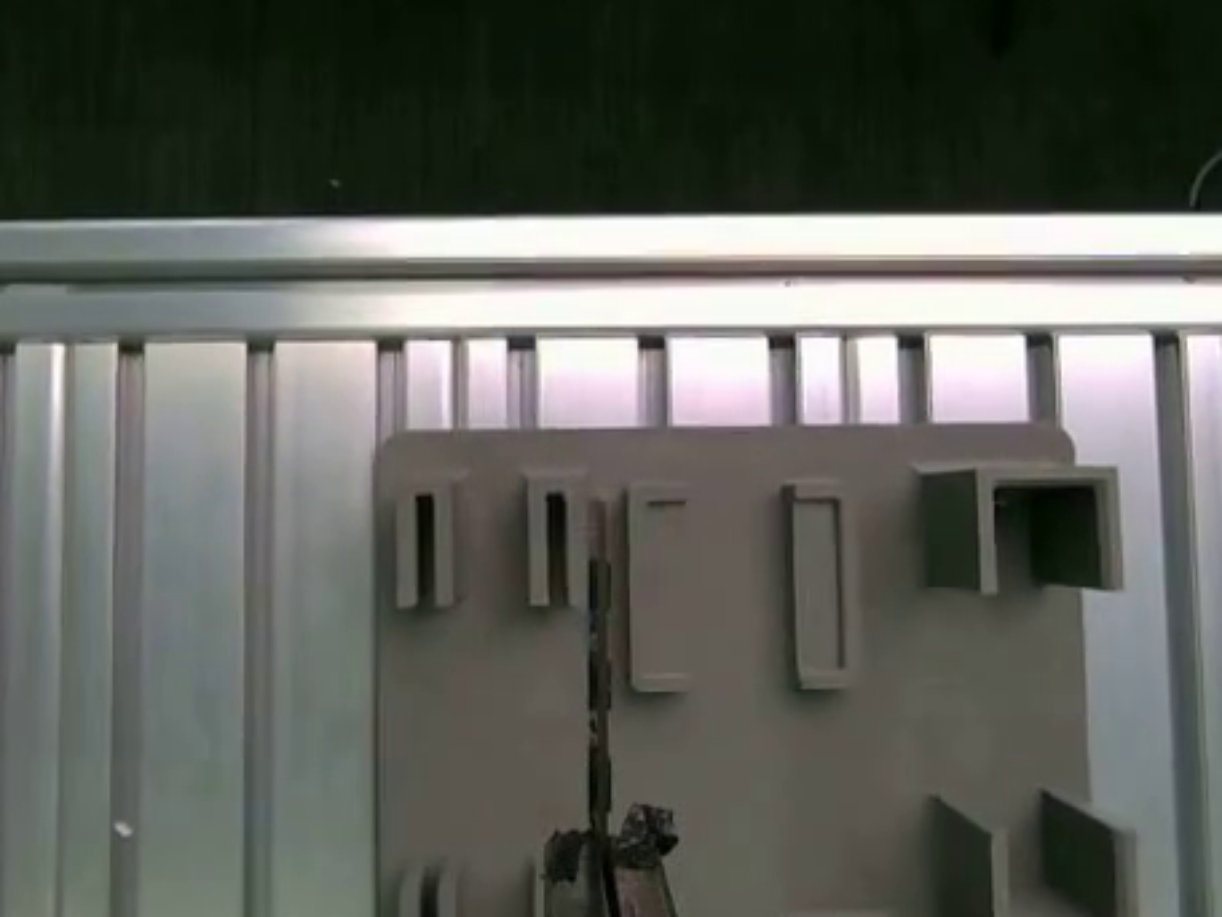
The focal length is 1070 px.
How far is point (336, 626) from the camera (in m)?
0.32
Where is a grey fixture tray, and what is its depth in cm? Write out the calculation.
Pixel: (848, 618)
Endpoints: (379, 725), (1086, 725)
Apparent size = 1086 - 379 = 707 px
True size: about 20.6 cm
Depth = focal length * true size / apparent size = 1070 * 20.6 / 707 = 31.2 cm
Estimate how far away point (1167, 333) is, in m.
0.33
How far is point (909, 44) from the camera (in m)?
1.15
